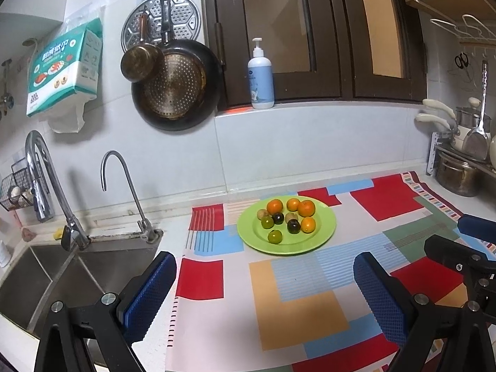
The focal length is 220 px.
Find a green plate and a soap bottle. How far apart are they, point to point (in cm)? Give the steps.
Green plate: pixel (319, 235), depth ~ 42.4 cm
Soap bottle: pixel (260, 76), depth ~ 46.4 cm
Offset across the image ~ 38.4 cm
Depth offset = 46.4 - 42.4 = 4.0 cm
Total distance = sqrt(offset across the image**2 + depth offset**2) = sqrt(38.4**2 + 4.0**2) = 38.6 cm
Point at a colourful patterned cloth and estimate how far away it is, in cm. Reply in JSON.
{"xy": [295, 308], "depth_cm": 29.0}
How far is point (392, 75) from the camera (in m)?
0.557
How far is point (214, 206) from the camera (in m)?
0.562
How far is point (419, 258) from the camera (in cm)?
32.6
